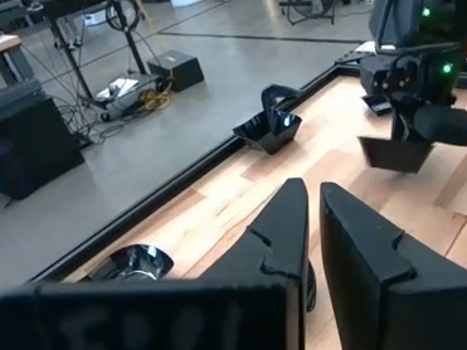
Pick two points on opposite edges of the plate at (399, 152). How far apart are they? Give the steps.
Physical span ≈ 7.3 cm
Opposite edges: (362, 152), (424, 158)
Span in the image = √((424 − 362)² + (158 − 152)²) = 62 px
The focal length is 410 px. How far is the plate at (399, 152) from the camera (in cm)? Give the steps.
Distance = focal length × physical span ÷ span in the image = 410 × 7.3 ÷ 62 = 48.3 cm
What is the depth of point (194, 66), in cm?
345.8
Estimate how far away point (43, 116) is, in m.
2.45
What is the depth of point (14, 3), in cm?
447.8
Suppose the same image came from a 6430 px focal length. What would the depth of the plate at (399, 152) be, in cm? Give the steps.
Distance = focal length × physical span ÷ span in the image = 6430 × 7.3 ÷ 62 = 757.1 cm
